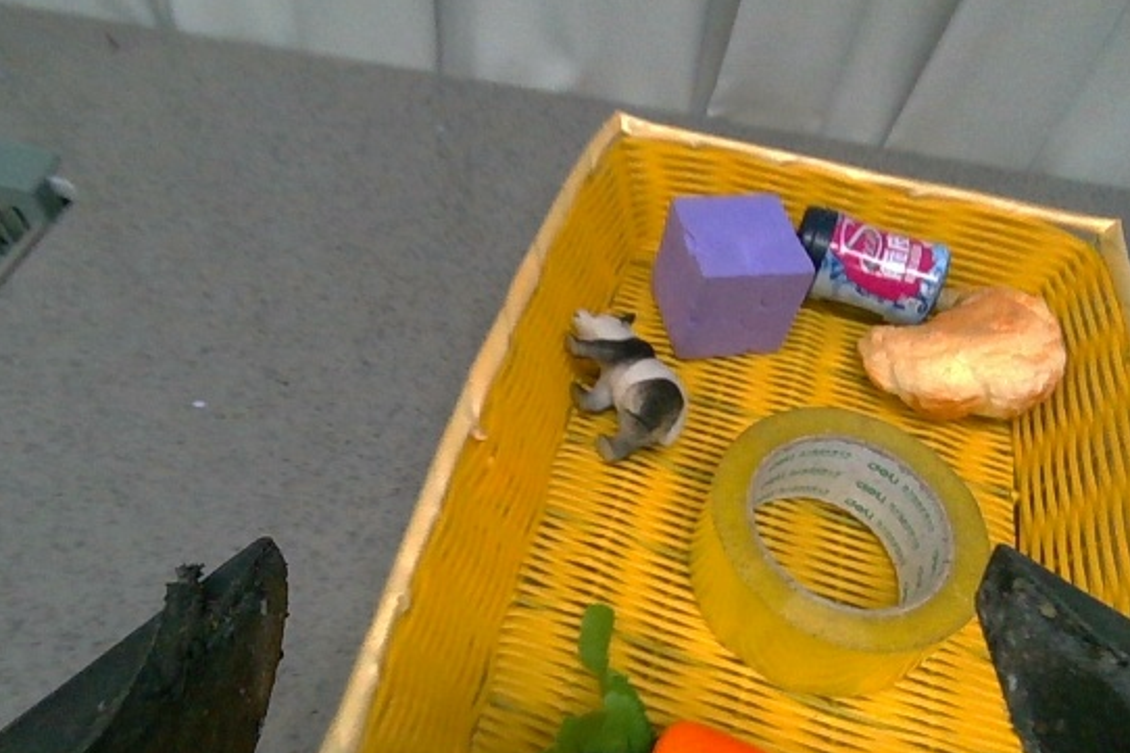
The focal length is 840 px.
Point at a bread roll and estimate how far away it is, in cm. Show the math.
Position in the image: (989, 357)
Opposite edges: (891, 391), (1059, 328)
Apparent size = √((1059 − 891)² + (391 − 328)²) = 179 px
Physical size ≈ 8.4 cm
Depth = focal length × physical size ÷ apparent size = 840 × 8.4 ÷ 179 = 39.4 cm
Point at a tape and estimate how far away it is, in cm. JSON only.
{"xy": [812, 643], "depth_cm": 29.7}
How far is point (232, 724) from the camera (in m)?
0.086
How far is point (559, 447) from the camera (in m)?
0.396
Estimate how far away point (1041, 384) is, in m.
0.382
